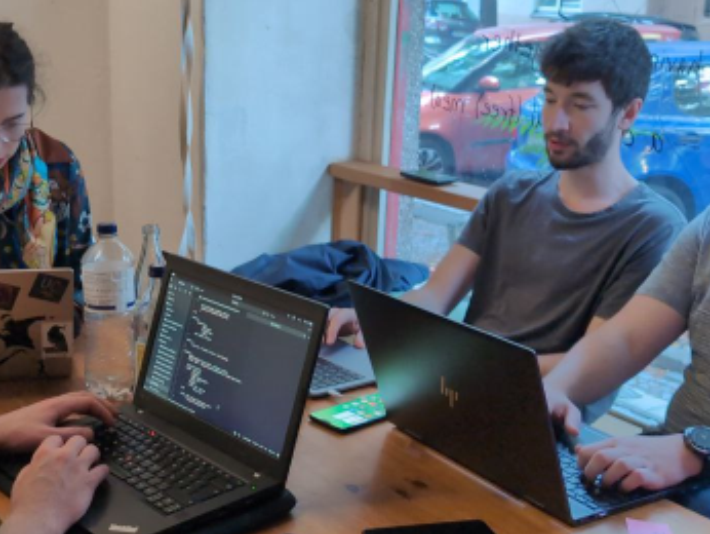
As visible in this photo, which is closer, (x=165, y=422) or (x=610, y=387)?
(x=165, y=422)

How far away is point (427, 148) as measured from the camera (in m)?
2.88

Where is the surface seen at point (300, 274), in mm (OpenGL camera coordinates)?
(-130, -17, -2372)

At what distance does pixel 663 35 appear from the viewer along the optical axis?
2202 millimetres

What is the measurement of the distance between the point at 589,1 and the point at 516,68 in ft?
0.83

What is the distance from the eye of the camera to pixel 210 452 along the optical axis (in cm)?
128

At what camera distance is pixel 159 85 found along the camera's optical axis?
2814 mm

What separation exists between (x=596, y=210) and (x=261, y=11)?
3.76ft

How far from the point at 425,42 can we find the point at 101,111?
1014mm

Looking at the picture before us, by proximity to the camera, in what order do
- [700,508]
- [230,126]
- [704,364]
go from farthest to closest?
[230,126], [704,364], [700,508]

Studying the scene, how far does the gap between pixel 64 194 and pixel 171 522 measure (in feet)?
3.71

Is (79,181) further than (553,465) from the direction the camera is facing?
Yes

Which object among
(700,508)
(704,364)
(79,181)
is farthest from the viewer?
(79,181)

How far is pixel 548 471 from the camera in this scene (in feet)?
3.96

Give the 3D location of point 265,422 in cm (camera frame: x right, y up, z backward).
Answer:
(-11, -19, -123)

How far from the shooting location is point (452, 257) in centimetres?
228

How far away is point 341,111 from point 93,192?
2.74 ft

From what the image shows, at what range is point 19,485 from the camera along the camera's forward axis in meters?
1.16

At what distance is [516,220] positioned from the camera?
220 cm

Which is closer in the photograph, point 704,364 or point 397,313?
point 397,313

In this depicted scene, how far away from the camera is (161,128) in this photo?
2.85 m

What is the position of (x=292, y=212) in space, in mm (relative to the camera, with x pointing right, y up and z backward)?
(-186, 160, -2966)

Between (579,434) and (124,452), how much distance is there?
2.19ft
